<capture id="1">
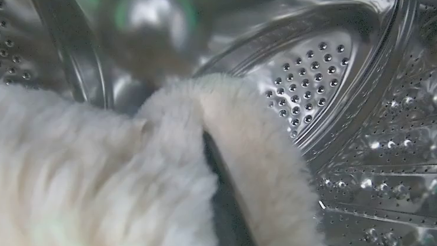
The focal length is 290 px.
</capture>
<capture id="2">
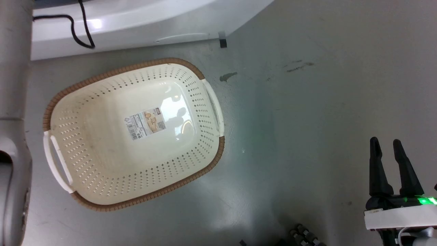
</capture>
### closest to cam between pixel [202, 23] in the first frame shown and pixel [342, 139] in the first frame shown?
pixel [202, 23] in the first frame shown

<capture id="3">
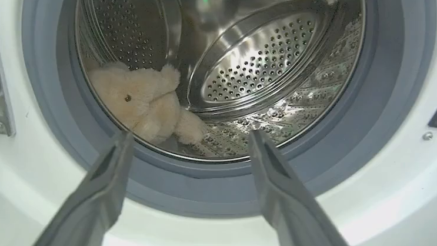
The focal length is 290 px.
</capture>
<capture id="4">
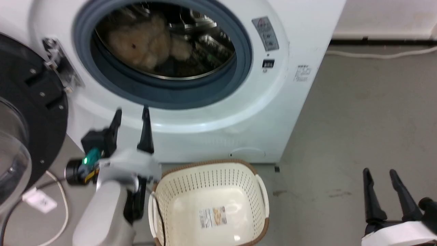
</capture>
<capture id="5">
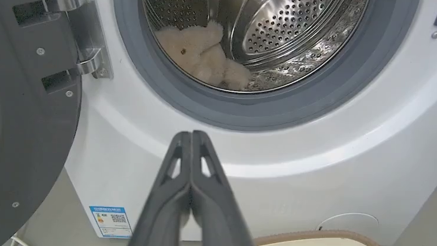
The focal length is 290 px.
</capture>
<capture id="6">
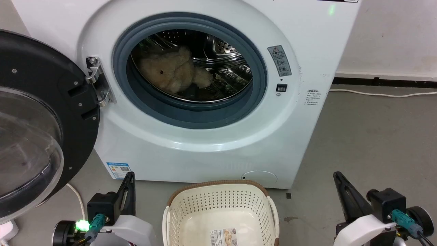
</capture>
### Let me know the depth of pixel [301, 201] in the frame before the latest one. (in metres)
~0.499 m

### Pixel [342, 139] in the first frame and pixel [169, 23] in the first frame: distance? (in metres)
~0.242 m

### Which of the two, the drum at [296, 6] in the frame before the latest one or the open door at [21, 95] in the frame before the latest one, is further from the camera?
the drum

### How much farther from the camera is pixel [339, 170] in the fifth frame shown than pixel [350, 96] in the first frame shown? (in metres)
0.101 m

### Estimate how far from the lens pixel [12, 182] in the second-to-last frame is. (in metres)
~0.315 m

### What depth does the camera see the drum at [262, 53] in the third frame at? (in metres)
~0.636 m

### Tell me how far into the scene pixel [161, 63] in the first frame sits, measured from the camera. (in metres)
~0.310 m

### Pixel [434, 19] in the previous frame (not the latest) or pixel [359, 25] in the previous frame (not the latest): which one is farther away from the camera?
pixel [359, 25] in the previous frame (not the latest)

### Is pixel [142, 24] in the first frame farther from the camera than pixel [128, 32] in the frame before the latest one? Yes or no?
no

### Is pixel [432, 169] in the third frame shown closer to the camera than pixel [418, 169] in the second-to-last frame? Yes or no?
yes

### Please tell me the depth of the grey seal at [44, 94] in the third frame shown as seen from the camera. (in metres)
~0.238 m

